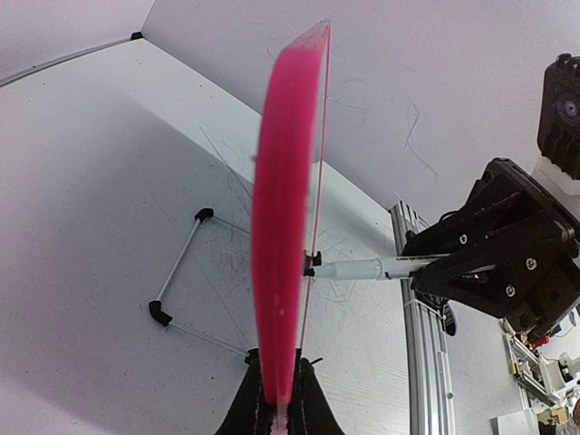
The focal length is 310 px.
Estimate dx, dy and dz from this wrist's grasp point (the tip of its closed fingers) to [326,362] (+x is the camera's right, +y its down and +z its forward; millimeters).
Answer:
(52, 125, 237)

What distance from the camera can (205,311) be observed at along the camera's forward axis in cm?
29.0

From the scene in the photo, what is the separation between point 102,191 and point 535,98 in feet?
2.756

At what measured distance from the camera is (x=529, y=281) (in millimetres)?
126

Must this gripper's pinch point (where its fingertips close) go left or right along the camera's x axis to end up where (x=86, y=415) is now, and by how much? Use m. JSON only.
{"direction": "left", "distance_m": 0.148}

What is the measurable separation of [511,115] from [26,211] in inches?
34.01

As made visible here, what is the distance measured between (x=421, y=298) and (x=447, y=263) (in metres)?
0.459

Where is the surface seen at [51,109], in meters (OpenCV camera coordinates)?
(-0.308, -0.137, 0.315)

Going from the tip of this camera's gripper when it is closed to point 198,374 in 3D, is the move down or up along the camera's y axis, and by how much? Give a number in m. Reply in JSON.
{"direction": "down", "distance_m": 0.094}

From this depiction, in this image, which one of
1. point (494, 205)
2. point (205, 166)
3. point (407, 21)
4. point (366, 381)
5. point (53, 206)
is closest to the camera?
point (494, 205)

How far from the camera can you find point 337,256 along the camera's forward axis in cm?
47.7

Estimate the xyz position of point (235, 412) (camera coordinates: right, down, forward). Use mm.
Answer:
(-11, 48, 62)

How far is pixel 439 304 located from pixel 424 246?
49.1cm

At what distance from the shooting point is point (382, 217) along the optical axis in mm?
677

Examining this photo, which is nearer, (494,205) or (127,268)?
(494,205)

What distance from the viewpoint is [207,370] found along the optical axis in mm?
251

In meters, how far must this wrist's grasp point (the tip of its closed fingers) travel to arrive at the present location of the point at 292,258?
0.068

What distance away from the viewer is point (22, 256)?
8.02 inches

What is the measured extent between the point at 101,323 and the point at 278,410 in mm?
223

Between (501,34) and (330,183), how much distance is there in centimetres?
50.7

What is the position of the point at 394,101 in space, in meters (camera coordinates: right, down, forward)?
(0.238, -0.233, 0.597)

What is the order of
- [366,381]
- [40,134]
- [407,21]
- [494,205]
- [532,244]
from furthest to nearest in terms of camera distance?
[407,21] → [366,381] → [40,134] → [494,205] → [532,244]

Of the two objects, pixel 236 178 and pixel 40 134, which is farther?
pixel 236 178

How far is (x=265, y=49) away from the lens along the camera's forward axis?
1.912ft

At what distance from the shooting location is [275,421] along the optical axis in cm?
6.5

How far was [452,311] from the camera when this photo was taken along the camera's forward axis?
554 mm

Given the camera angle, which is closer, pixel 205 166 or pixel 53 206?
pixel 53 206
